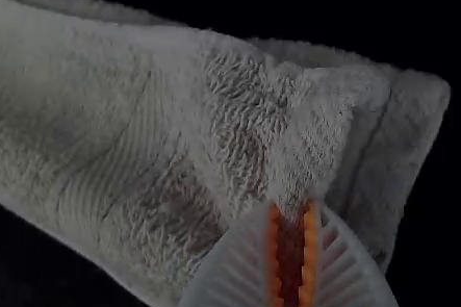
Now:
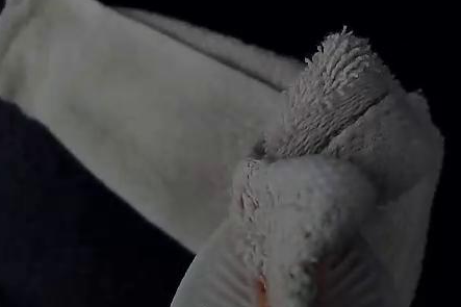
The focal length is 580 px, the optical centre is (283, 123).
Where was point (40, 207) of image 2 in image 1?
out of view
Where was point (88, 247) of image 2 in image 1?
out of view
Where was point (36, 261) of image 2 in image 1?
out of view
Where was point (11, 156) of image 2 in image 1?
out of view
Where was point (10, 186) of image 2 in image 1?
out of view
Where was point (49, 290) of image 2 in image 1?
out of view
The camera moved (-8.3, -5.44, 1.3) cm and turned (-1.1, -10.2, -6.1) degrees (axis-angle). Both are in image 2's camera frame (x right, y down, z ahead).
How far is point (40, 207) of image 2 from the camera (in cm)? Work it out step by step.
Match in image 1: out of view, so can't triangulate
Estimated depth ≈ 34.3 cm
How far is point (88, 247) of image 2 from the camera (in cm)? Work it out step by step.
Match in image 1: out of view, so can't triangulate
Estimated depth ≈ 31.0 cm
